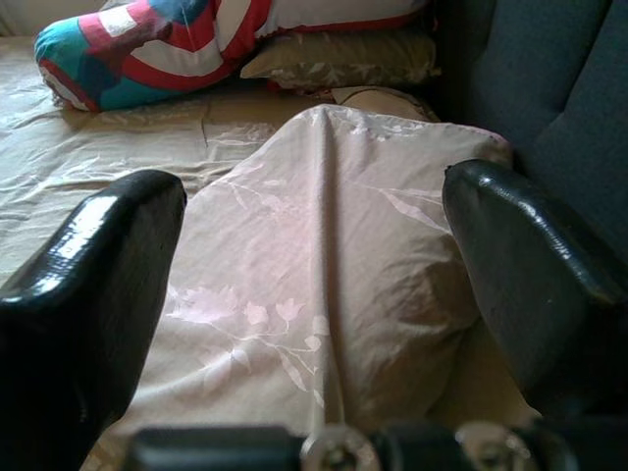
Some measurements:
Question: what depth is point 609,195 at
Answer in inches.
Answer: Approximately 16.1 in.

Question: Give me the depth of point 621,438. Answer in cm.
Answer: Maybe 4.6 cm.

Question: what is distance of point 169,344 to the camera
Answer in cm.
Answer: 32.6 cm, roughly.

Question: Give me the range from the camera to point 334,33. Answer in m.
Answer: Around 0.802 m.

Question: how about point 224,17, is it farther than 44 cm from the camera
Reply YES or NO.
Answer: YES

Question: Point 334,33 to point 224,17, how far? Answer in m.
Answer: Approximately 0.220 m.

